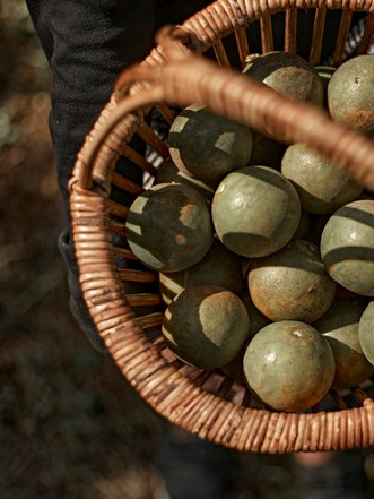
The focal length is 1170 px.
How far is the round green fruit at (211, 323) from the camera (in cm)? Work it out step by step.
Edge pixels: (162, 328), (250, 328)
True span ≈ 6.1 cm
Apparent span = 250 − 162 = 88 px
Depth = focal length × true span / apparent span = 1170 × 6.1 / 88 = 81.1 cm
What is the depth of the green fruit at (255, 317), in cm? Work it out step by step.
Edge pixels: (244, 294), (268, 324)
True span ≈ 2.8 cm
Apparent span = √((268 − 244)² + (324 − 294)²) = 38 px
Depth = focal length × true span / apparent span = 1170 × 2.8 / 38 = 86.2 cm
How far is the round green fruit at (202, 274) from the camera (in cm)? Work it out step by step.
Edge pixels: (158, 277), (243, 267)
True span ≈ 6.3 cm
Apparent span = √((243 − 158)² + (277 − 267)²) = 86 px
Depth = focal length × true span / apparent span = 1170 × 6.3 / 86 = 85.7 cm
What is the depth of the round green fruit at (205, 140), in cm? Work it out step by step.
Edge pixels: (170, 127), (248, 164)
True span ≈ 6.1 cm
Apparent span = √((248 − 170)² + (164 − 127)²) = 86 px
Depth = focal length × true span / apparent span = 1170 × 6.1 / 86 = 83.0 cm
